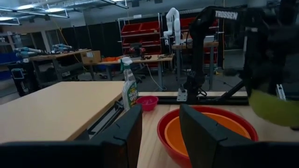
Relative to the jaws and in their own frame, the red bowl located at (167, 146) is 29 mm right, 212 mm down and 201 mm forward.
